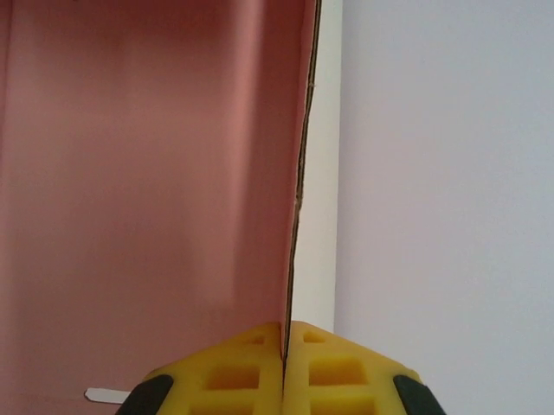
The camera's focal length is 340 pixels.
The distance from the camera to pixel (397, 227) is 17in.
The distance from the camera to pixel (494, 145) is 14in.
The distance from the camera to pixel (428, 22) is 15in.
The distance from the camera to pixel (129, 92) is 5in.
The distance from the camera to pixel (182, 167) is 5in.
The distance from the camera to pixel (402, 179) is 17in.
Pixel (402, 179) lies at a distance from pixel (494, 145) of about 4in.
